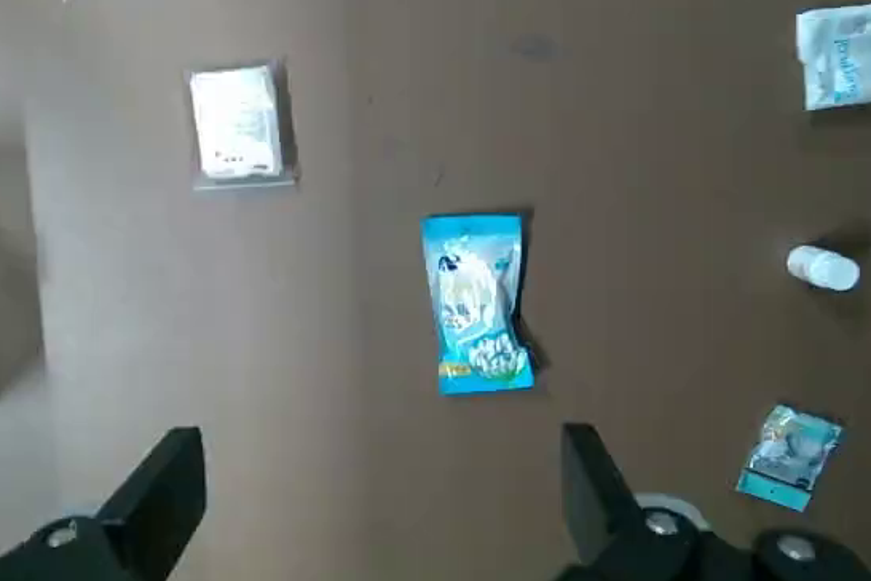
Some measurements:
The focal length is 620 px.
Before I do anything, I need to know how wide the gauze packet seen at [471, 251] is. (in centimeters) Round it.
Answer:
My estimate is 8 centimeters.
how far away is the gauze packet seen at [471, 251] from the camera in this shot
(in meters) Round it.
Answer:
Roughly 0.59 meters from the viewpoint.
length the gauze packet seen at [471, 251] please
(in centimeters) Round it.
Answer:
Estimated 17 centimeters.
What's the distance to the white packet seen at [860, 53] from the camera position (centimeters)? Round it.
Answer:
Roughly 56 centimeters.
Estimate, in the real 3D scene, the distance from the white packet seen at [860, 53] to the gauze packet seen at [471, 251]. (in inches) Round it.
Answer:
That's roughly 16 inches.
